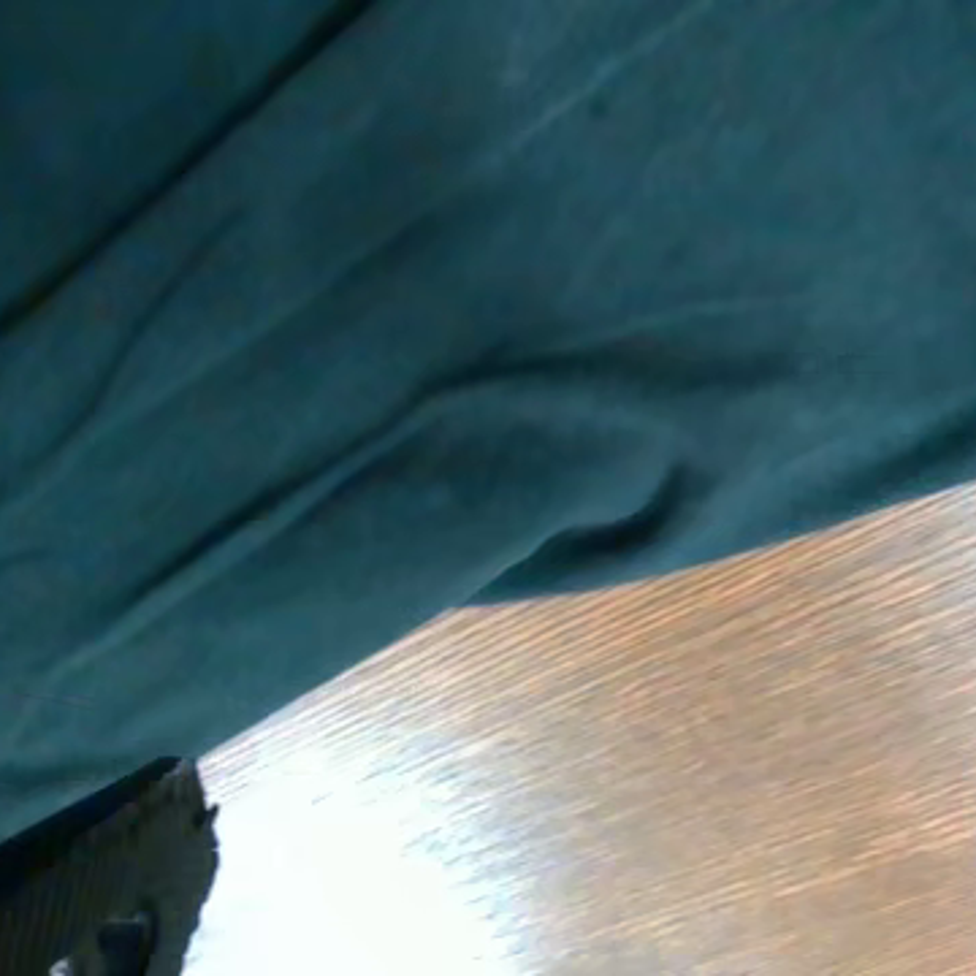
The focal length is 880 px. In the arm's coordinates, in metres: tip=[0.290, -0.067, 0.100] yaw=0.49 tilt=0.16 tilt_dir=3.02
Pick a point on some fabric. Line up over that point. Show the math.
Fabric: at (318, 321)
Spot straight below the gripper: (674, 480)
Error right in the picture ≈ -0.082 m
Error up in the picture ≈ 0.033 m
Picture right, in the arm's axes = (cos(yaw), sin(yaw)) = (cos(0.49), sin(0.49)) = (0.882, 0.471)
Picture up, in the arm's axes = (-sin(yaw), cos(yaw)) = (-0.471, 0.882)
Move = error right * picture right + error up * picture up = -0.082 * (0.882, 0.471) + 0.033 * (-0.471, 0.882) = (-0.088, -0.010) m
Target = tip + move = (0.290, -0.067) + (-0.088, -0.010) = (0.202, -0.077) m
Distance to move = sqrt((-0.088)^2 + (-0.010)^2) = 0.089 m
Already lined up (within 0.02 m)? 0.089 >= 0.02, so no
